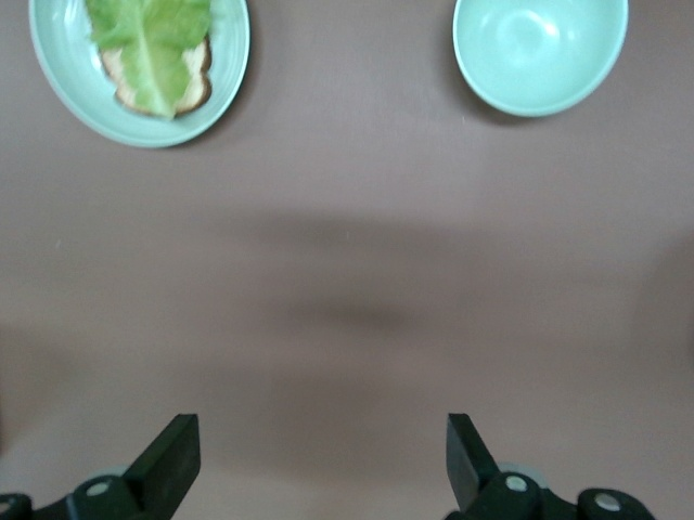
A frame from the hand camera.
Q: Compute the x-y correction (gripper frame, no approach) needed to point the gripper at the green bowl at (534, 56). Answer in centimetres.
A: 17.3 cm right / 22.8 cm up
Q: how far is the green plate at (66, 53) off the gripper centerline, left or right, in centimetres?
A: 25.8 cm left
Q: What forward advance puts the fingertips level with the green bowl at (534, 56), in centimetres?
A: 22.7 cm
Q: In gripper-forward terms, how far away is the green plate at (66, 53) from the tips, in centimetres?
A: 25.1 cm
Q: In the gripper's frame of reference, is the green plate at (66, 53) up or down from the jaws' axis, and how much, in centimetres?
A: 24.1 cm up
